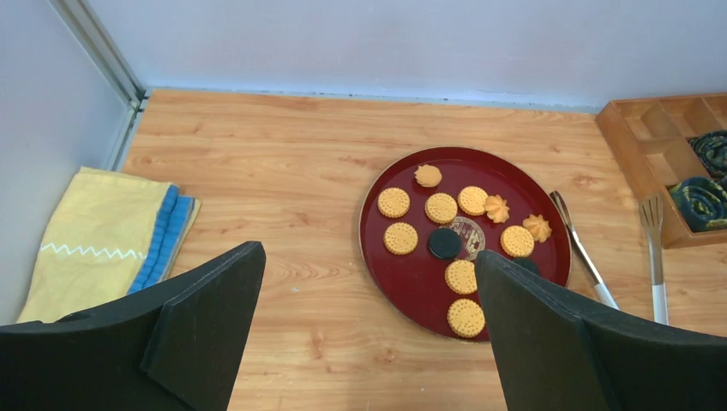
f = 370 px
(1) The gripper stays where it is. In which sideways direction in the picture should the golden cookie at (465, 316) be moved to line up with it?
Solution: left
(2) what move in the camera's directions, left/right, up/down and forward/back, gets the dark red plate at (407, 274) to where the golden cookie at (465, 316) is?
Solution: right by 0.072 meters, then down by 0.049 meters, then back by 0.034 meters
